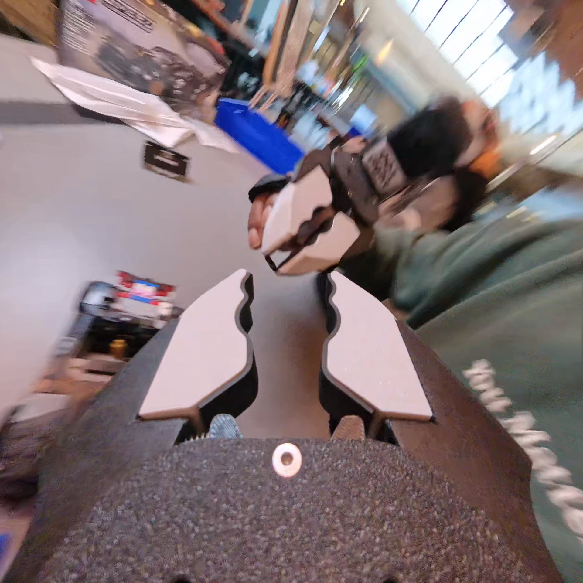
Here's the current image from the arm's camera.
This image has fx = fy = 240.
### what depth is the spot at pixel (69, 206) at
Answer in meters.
approximately 0.255 meters

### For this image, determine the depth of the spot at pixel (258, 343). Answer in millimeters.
approximately 289 millimeters

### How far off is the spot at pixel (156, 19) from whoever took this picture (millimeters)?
approximately 411 millimeters

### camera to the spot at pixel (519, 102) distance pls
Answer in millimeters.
approximately 3911 millimeters

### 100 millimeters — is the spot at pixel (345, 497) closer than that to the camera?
yes

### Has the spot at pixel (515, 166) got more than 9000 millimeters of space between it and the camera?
no

